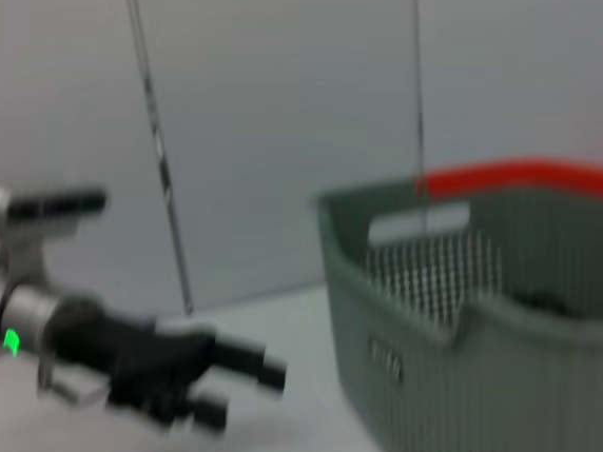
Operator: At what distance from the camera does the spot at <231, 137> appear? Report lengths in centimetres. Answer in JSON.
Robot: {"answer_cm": 80.7}
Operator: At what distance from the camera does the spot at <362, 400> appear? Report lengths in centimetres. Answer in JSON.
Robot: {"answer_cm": 54.5}
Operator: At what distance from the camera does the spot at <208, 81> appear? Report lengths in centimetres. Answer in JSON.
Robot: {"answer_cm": 77.9}
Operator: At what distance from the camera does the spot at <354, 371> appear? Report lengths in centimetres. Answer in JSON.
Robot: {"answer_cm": 54.8}
